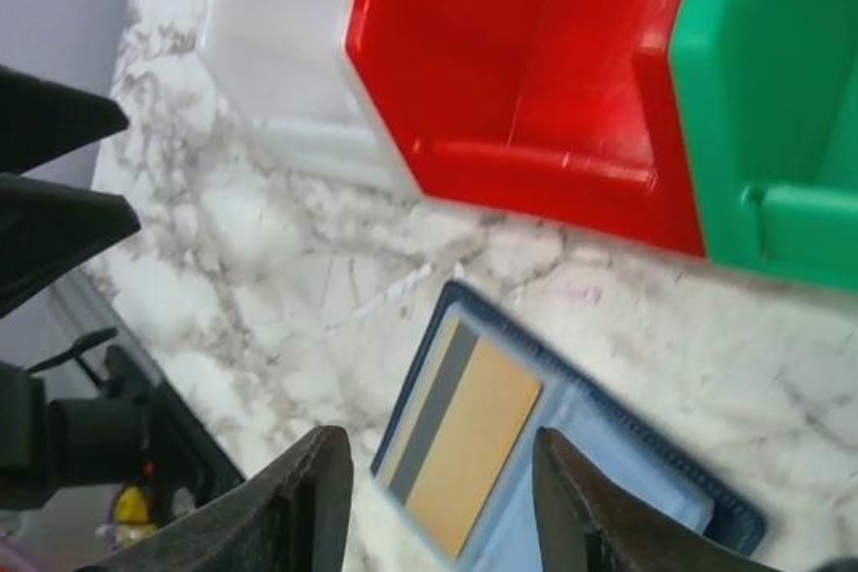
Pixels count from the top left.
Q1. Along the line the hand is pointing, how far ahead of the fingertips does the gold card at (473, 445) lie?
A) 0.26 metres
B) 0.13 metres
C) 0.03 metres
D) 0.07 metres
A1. D)

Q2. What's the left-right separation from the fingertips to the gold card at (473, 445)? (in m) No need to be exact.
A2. right 0.01 metres

